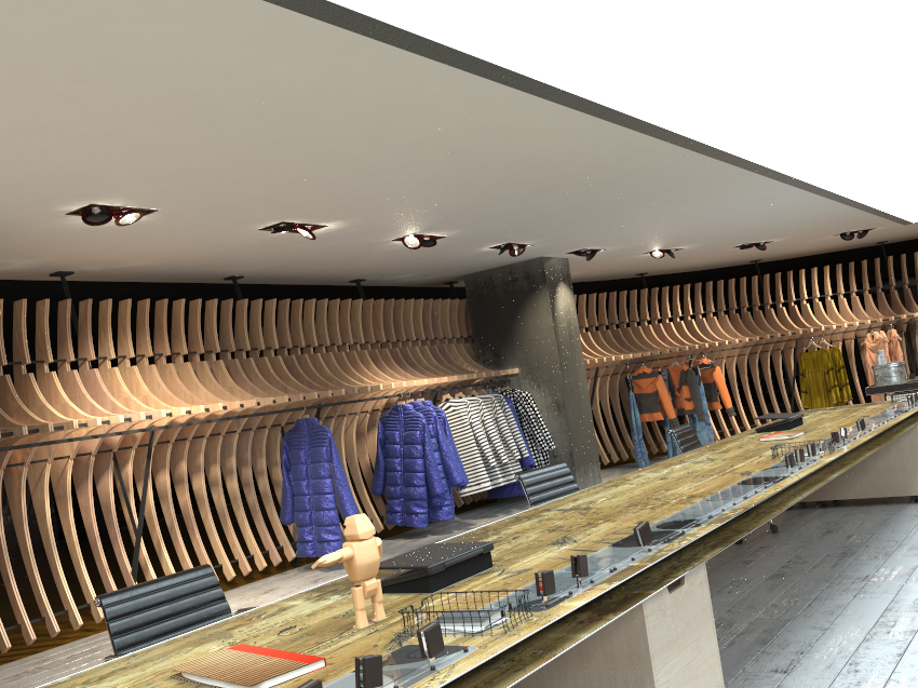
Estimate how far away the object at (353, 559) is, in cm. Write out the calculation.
Endpoints: (357, 513), (356, 629)
True span ≈ 31.4 cm
Span in pixels = √((357 − 356)² + (629 − 513)²) = 116 px
Focal length ≈ 960 px
Depth = focal length × true span ÷ span in pixels = 960 × 31.4 ÷ 116 = 259.9 cm
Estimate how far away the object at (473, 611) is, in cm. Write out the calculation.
Endpoints: (400, 614), (530, 610)
True span ≈ 33.2 cm
Span in pixels = √((530 − 400)² + (614 − 610)²) = 130 px
Depth = focal length × true span ÷ span in pixels = 960 × 33.2 ÷ 130 = 245.2 cm
